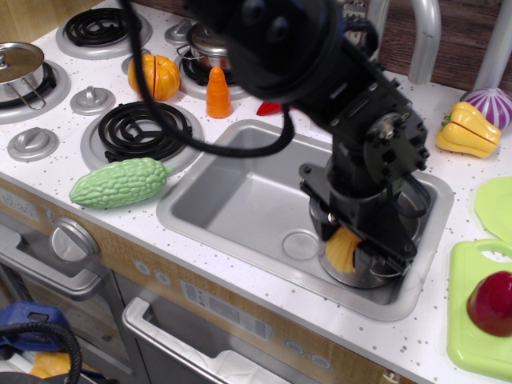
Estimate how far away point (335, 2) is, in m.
0.173
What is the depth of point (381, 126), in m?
0.231
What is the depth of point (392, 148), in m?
0.247
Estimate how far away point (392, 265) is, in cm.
33.9
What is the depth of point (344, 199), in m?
0.293
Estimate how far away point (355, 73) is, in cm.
20.3
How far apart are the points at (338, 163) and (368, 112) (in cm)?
7.6
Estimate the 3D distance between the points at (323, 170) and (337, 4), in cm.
19.1
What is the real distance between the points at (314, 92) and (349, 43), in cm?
2.4
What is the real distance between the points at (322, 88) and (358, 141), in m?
0.043
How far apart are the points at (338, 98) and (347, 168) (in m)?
0.071
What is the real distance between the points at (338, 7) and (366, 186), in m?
0.136
